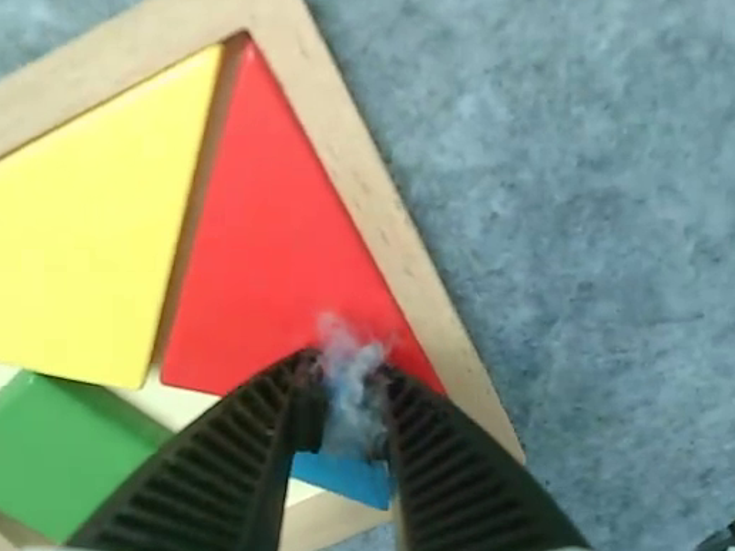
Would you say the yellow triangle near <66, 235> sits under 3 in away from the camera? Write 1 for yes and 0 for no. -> 0
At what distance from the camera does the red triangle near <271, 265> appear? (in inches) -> 4.7 in.
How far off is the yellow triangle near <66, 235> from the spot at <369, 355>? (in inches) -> Straight line: 2.3 in.
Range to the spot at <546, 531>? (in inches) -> Estimated at 3.4 in.
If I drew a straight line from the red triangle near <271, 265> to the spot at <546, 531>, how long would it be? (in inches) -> They're about 2.5 in apart.
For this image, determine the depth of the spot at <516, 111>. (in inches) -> 4.6 in, roughly.
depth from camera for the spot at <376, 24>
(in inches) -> It's about 4.2 in away.
